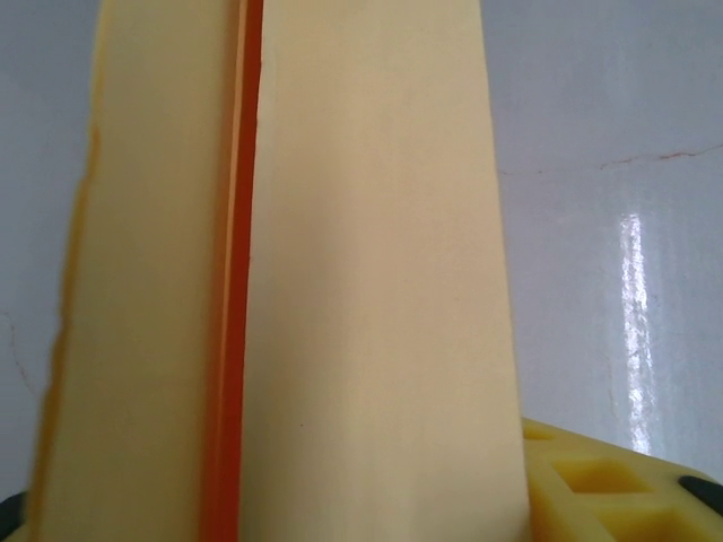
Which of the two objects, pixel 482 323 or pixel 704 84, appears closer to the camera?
pixel 482 323

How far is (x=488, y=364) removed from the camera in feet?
0.208

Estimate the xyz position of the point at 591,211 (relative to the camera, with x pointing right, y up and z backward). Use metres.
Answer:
(0.090, 0.023, -0.174)

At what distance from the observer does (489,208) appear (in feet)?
0.226

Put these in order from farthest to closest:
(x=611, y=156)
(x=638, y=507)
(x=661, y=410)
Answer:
(x=611, y=156), (x=661, y=410), (x=638, y=507)

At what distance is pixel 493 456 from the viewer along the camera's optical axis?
60 mm

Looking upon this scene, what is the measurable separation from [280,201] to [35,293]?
17.2cm

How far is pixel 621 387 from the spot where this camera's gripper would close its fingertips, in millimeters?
110

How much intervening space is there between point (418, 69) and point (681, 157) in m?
0.158

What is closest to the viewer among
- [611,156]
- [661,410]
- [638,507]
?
[638,507]

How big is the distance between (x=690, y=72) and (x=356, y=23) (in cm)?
18.4

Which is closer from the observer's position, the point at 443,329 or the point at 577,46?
the point at 443,329

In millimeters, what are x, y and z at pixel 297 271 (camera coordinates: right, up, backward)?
(-9, 0, -63)

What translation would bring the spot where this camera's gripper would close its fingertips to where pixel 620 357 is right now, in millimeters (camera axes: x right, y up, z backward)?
(92, 3, -65)

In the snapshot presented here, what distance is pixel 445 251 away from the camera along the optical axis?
66 millimetres

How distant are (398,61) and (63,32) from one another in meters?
0.227

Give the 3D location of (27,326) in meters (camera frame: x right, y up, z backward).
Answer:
(-0.136, -0.023, -0.179)

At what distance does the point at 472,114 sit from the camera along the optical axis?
0.073 m

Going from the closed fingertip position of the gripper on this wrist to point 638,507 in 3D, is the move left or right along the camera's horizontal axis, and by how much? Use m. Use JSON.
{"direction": "right", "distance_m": 0.035}

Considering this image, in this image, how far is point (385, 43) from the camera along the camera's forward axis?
0.242 ft

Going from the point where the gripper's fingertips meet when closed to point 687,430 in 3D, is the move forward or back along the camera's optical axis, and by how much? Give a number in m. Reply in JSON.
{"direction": "forward", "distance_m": 0.058}

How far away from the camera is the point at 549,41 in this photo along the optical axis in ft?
0.641

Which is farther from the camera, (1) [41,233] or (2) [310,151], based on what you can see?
(1) [41,233]

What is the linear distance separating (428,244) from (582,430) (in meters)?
0.125

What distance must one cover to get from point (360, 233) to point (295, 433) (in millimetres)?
29

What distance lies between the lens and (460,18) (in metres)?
0.077

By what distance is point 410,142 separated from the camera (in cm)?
7.0
